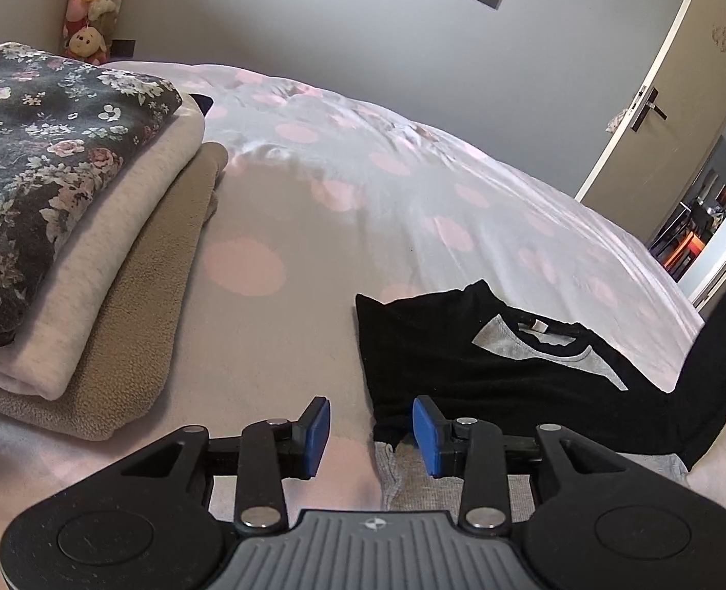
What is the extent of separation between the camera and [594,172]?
1.568m

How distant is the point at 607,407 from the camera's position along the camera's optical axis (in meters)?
0.316

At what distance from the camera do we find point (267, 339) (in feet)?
0.841

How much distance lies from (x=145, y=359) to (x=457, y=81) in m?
1.710

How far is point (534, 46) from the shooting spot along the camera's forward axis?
133.0 cm

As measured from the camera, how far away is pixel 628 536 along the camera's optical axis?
43mm

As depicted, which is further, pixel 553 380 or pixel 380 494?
pixel 553 380

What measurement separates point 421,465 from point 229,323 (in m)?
0.160

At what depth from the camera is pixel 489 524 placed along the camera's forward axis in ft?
0.182

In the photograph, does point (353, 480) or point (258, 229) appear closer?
point (353, 480)

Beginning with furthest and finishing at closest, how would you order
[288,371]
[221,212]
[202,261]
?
[221,212] → [202,261] → [288,371]

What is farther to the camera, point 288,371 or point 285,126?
point 285,126

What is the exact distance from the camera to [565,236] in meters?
0.679

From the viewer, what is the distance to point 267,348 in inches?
9.87

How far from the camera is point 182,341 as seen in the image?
0.229 m

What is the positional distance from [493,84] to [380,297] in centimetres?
158.8

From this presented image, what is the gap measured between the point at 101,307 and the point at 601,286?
0.680 meters

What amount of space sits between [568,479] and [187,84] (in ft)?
2.682

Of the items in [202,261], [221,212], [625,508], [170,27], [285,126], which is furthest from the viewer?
[170,27]

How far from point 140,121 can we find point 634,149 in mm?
2034

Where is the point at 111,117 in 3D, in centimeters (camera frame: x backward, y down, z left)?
(-19.4, -12.0, 16.7)

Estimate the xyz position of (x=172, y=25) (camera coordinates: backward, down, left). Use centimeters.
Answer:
(-124.3, -122.0, 86.0)

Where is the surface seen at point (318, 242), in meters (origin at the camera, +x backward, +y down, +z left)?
(-0.359, -0.050, 0.042)
